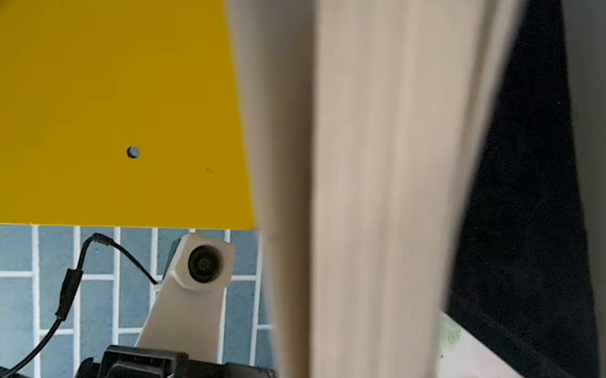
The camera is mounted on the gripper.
A string stretched from the spot at pixel <130, 327> to the spot at pixel <142, 125> would measure 0.412 meters.
Taking depth into account, the spot at pixel <598, 166> and the spot at pixel <55, 371> are 0.644 meters apart.
The spot at pixel <10, 129> lies at a distance from the spot at pixel <100, 308> of about 0.393 meters.
Weighing the spot at pixel <10, 129> against the spot at pixel <130, 327> for camera distance, the nearer is the spot at pixel <10, 129>.
Between the spot at pixel <15, 257> and the spot at pixel <142, 125>, the one that comes first in depth is the spot at pixel <142, 125>.
Of the spot at pixel <598, 166> and the spot at pixel <55, 371>, the shallower in depth is the spot at pixel <598, 166>.
The spot at pixel <100, 308> sits 0.591 meters from the camera.
